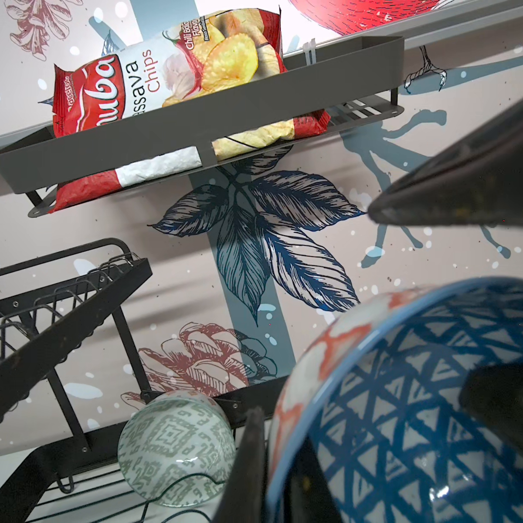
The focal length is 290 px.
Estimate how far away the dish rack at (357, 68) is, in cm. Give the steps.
True size: about 37.9 cm
Opposite edges: (8, 183), (402, 67)
Apparent size = sqrt((402 - 8)^2 + (183 - 67)^2) = 411 px
Distance = focal length * true size / apparent size = 290 * 37.9 / 411 = 26.7 cm
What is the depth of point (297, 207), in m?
0.458
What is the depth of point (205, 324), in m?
0.493
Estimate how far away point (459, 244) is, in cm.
47.2
